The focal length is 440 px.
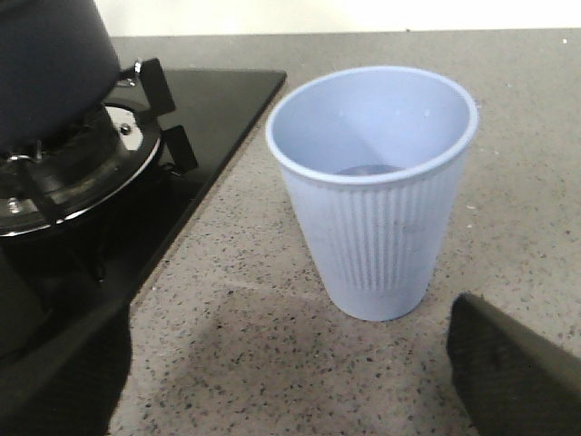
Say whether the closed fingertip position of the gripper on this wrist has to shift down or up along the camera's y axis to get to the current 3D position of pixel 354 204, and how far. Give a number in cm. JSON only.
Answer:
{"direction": "up", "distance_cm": 3.3}

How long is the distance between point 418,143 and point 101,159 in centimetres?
25.1

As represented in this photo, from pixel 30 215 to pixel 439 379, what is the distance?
0.934 feet

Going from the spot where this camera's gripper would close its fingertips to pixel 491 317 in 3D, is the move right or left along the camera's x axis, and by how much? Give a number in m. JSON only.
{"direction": "right", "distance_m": 0.043}

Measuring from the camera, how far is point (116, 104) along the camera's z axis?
417 millimetres

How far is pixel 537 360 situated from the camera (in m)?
0.08

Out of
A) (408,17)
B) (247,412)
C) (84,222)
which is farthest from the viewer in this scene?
(408,17)

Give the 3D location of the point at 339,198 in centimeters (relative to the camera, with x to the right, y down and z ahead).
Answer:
(1.6, -0.4, 15.8)

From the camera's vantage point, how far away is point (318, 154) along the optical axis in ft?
0.70

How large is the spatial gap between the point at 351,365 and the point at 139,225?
0.17 m

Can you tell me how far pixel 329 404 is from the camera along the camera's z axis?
201 millimetres

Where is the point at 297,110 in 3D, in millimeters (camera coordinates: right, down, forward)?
(1, -44, 199)

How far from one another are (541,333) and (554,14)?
343 millimetres

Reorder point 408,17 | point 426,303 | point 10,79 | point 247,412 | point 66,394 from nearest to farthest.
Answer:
point 66,394 < point 247,412 < point 426,303 < point 10,79 < point 408,17

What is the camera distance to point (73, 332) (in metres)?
0.09

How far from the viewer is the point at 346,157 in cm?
22.0

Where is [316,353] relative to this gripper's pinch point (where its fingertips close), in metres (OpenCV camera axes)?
(0.010, 0.040, 0.103)

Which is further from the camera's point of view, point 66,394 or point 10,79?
point 10,79

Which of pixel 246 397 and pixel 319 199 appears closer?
pixel 319 199

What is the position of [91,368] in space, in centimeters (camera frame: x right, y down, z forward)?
(-4.3, 3.4, 9.5)

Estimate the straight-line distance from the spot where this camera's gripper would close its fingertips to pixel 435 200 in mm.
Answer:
77

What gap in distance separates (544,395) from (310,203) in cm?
10.3

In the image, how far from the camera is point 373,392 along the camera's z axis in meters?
0.20

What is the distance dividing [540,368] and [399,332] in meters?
0.14

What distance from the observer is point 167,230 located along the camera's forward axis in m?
0.30

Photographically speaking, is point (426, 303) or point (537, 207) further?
point (537, 207)

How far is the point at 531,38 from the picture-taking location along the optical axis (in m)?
0.42
